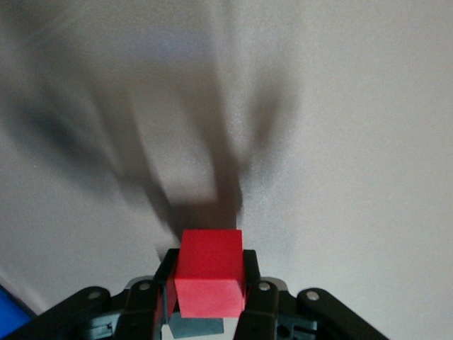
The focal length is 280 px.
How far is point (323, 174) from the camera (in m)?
0.156
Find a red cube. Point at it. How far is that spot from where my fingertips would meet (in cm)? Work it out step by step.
Where the fingertips would meet: pixel (211, 276), depth ≈ 16.4 cm
Red cube: pixel (209, 278), depth ≈ 12.7 cm
Forward = object depth - fingertip depth = 12.7 - 16.4 = -3.7 cm
Right of the fingertips ≈ 0.2 cm
Down from the fingertips ≈ -1.3 cm
Distance = √(forward² + right² + down²) = √((-3.7)² + 0.2² + (-1.3)²) = 3.9 cm
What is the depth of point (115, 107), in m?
0.126
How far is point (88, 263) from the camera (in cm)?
18.3
